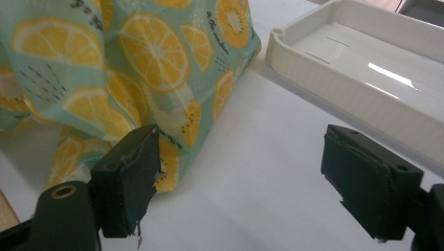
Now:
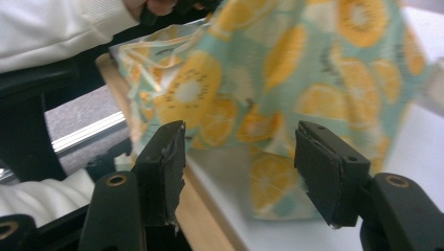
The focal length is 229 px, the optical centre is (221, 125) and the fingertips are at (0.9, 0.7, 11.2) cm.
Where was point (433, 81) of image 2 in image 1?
[272, 52]
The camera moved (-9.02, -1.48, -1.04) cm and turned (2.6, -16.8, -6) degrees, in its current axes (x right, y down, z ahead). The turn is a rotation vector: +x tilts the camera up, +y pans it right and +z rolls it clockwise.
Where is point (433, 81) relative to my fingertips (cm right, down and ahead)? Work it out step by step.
Match in image 1: (272, 52)
Lens distortion: small
Without the rotation = (272, 52) rotated by (-2.6, 16.8, 6) degrees = (356, 65)
Disparity in x = 356 - 433 = -77 px
Pixels from centre = 356 - 221 = 135 px
Depth = (focal length * move right - pixels from centre * move ahead) / disparity = (229 * (-9.02) - 135 * (-1.04)) / (-77) = (-2065.58 - (-140.4)) / (-77) = -1925.18 / (-77) = 25.0 cm
Right of the camera ~ 23.4 cm
Down from the camera ~ -4.9 cm
From the fingertips = (right, down, depth) - fingertips = (23.4, -4.9, 25.0) - (0.9, 0.7, 11.2) = (22.5, -5.6, 13.8) cm
Between the fingers? no
